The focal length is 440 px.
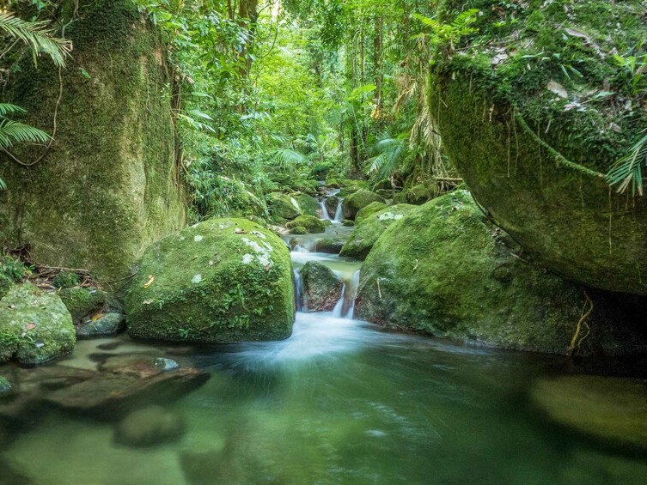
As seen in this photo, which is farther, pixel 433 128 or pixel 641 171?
pixel 433 128

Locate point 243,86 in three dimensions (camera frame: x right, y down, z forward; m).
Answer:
(-1.56, -3.05, 8.61)

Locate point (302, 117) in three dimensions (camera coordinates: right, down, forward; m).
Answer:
(-0.91, -5.26, 18.56)

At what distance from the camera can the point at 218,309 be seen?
459 centimetres

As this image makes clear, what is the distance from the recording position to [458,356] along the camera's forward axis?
4.56 metres

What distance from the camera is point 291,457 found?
112 inches

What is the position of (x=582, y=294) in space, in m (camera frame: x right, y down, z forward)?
(2.56, 0.51, 4.50)

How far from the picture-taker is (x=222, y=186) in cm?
774

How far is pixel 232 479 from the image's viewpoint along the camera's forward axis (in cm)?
256

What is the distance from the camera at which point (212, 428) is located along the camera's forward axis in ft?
10.3

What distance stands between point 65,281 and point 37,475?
2674 millimetres

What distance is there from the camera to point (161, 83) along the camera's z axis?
18.7 ft

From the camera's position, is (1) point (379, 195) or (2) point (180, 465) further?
(1) point (379, 195)

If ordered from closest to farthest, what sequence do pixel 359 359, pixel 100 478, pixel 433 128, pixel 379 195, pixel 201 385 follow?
pixel 100 478 → pixel 201 385 → pixel 359 359 → pixel 433 128 → pixel 379 195

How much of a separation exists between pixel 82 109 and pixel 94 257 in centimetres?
168

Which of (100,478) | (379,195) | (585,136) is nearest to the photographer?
(100,478)

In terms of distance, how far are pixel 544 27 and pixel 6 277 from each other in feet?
15.9

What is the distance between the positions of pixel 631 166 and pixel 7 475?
403 centimetres

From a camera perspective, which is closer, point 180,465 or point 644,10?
point 180,465

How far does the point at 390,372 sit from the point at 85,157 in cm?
406

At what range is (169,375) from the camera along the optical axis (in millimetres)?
3862

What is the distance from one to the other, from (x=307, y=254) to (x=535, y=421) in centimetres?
590

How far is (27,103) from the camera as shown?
4.86 meters
